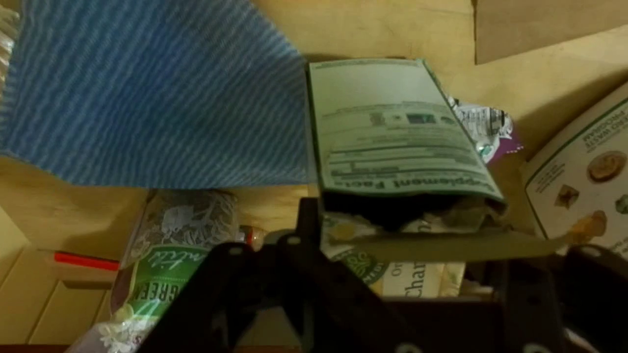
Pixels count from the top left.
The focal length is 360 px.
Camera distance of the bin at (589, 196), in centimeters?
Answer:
28.1
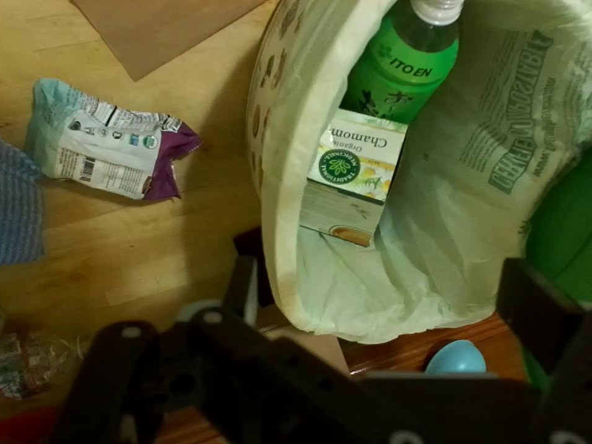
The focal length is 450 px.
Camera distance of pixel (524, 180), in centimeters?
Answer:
31.5
